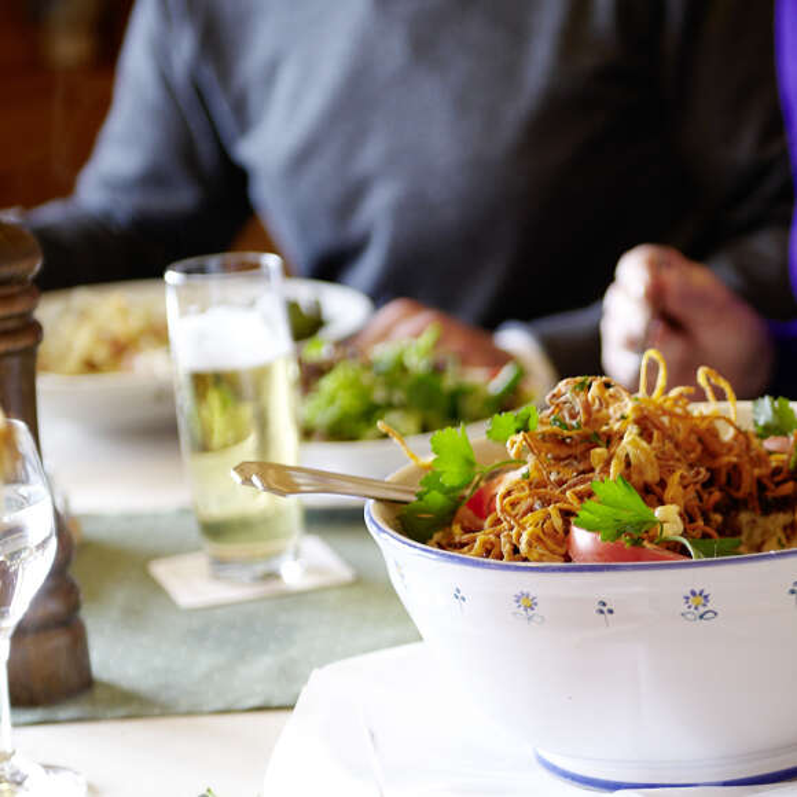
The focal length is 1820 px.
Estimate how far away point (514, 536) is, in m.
0.763
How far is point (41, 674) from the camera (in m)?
0.901
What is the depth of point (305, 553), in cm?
108.9
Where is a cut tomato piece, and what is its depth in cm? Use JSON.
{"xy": [613, 550], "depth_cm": 73.4}
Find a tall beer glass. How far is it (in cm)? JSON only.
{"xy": [237, 404], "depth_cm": 105.6}
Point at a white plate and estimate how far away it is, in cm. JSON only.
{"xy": [155, 385], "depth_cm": 135.2}
